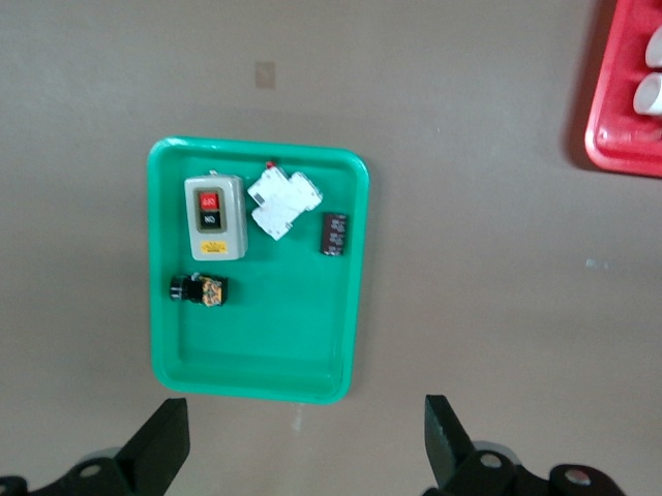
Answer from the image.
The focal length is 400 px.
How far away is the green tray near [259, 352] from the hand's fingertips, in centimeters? 40.7cm
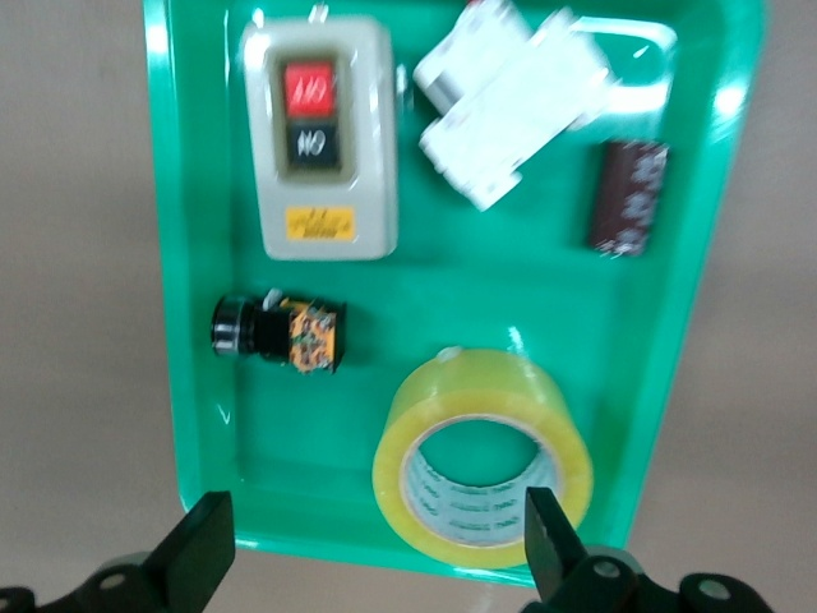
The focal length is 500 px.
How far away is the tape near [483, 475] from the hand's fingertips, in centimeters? 16.1cm
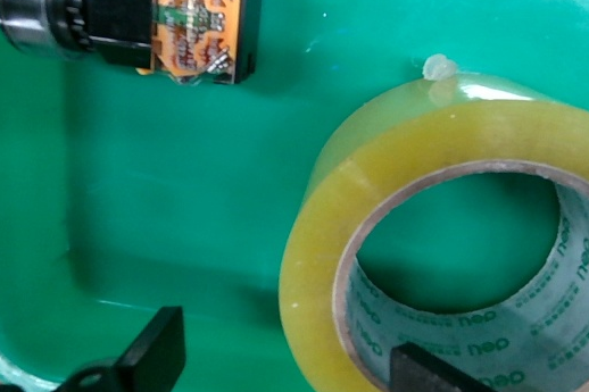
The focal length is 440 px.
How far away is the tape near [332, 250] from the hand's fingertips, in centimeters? 6.8cm
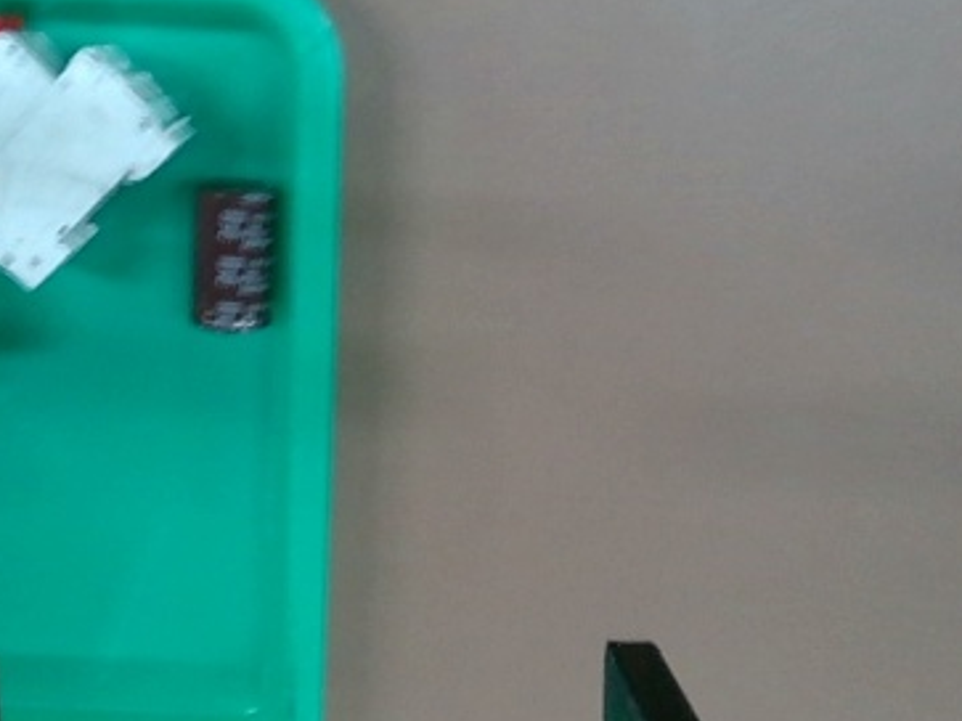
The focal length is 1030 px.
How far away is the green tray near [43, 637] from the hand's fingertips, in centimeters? 30.9cm
